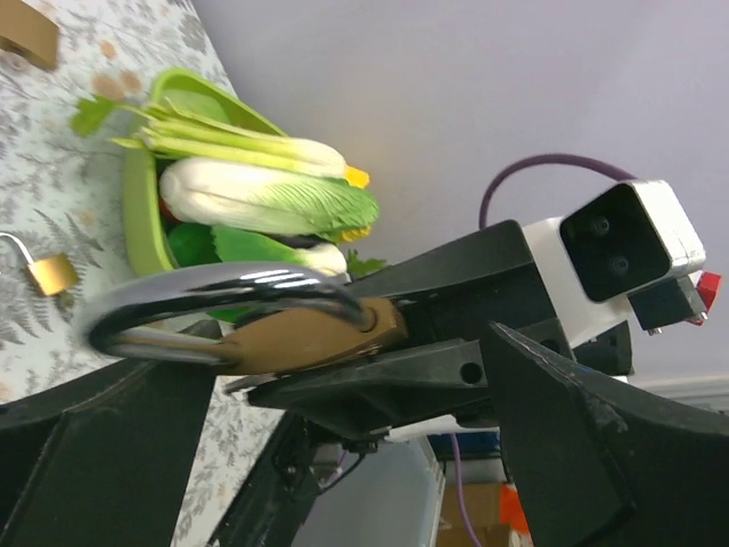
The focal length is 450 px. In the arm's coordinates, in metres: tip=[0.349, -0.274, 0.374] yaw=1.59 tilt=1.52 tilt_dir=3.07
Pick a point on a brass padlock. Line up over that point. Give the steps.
Brass padlock: at (54, 274)
Spot straight below the gripper: left of the picture
Error right in the picture ≈ 0.036 m
Error up in the picture ≈ 0.151 m
Picture right, in the arm's axes = (cos(yaw), sin(yaw)) = (cos(1.59), sin(1.59)) = (-0.019, 1.000)
Picture up, in the arm's axes = (-sin(yaw), cos(yaw)) = (-1.000, -0.019)
Move = error right × picture right + error up × picture up = 0.036 × (-0.019, 1.000) + 0.151 × (-1.000, -0.019) = (-0.152, 0.033) m
Goal = tip + move = (0.349, -0.274) + (-0.152, 0.033) = (0.197, -0.241) m
Distance to move = √((-0.152)² + 0.033²) = 0.156 m
Already lined up (within 0.02 m)? 0.156 ≥ 0.02, so no
